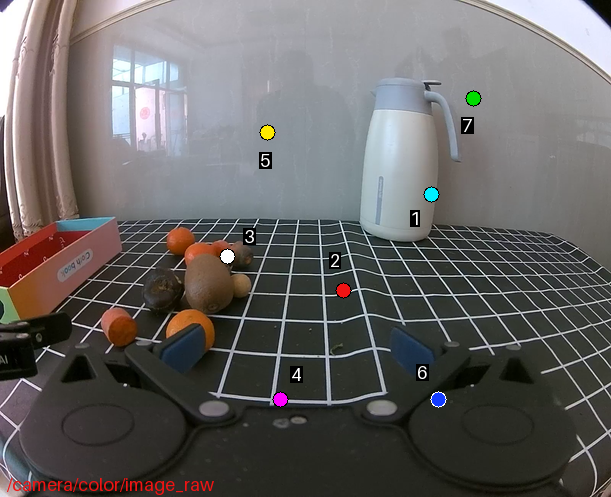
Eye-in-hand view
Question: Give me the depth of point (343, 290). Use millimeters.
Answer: 302

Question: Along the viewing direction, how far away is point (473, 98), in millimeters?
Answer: 428

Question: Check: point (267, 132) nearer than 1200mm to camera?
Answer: Yes

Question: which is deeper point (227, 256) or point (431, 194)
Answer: point (431, 194)

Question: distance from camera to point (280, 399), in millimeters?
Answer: 175

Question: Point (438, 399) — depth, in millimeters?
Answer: 56

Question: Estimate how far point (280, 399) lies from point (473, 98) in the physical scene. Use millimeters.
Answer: 610

